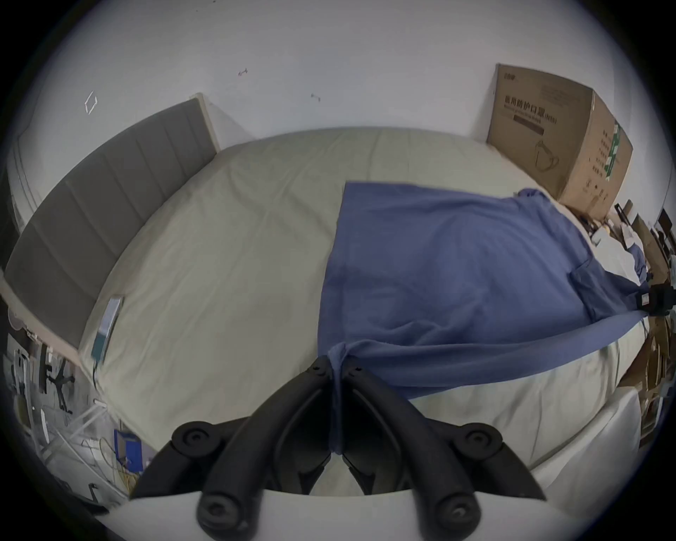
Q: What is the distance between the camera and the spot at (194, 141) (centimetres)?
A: About 66.3 centimetres.
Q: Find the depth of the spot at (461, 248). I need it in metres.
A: About 0.263 metres.
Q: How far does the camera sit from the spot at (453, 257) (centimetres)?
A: About 25.4 centimetres.
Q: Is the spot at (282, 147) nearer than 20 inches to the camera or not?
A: No.
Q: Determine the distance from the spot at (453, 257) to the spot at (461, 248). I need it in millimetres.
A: About 26 millimetres.
